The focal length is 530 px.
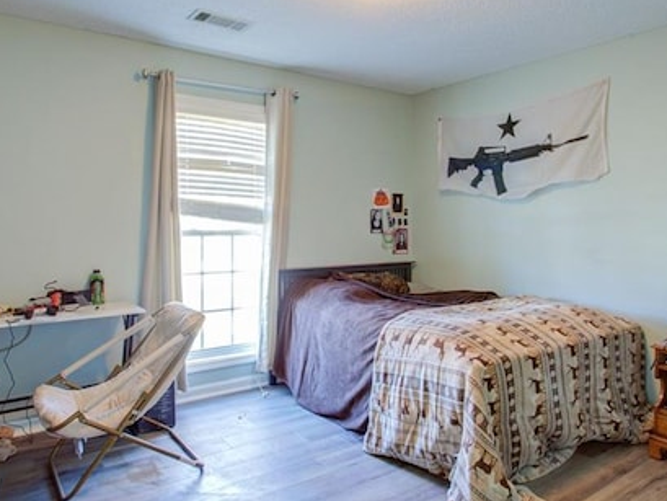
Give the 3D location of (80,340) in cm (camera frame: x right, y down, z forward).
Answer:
(-160, 56, 344)

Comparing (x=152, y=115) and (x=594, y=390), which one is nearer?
(x=594, y=390)

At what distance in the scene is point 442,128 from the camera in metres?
4.55

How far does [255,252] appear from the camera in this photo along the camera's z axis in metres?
4.08

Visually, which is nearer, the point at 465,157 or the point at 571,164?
the point at 571,164

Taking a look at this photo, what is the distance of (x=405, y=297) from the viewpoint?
12.9 ft

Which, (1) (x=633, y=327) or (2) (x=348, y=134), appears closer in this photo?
(1) (x=633, y=327)

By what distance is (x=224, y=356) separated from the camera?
4001 mm

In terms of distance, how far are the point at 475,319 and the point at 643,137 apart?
1.62 metres

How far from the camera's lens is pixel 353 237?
4.57m

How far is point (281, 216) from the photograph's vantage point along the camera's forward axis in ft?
13.2

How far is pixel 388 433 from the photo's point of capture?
9.33 ft

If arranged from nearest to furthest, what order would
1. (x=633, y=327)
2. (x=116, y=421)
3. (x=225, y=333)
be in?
(x=116, y=421)
(x=633, y=327)
(x=225, y=333)

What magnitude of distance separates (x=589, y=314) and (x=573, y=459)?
869 mm

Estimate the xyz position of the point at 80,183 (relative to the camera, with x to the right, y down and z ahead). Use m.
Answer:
(-1.59, -0.43, 3.39)

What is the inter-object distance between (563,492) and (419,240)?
2690 millimetres

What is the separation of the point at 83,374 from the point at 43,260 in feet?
2.58

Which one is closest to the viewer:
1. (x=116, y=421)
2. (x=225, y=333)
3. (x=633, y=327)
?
(x=116, y=421)

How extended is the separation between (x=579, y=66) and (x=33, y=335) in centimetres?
393

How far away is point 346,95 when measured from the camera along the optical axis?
4.50 meters

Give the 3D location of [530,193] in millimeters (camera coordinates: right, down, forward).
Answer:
(1479, -430, 3879)

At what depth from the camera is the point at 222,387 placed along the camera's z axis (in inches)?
157

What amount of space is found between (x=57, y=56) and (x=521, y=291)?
3.56 meters
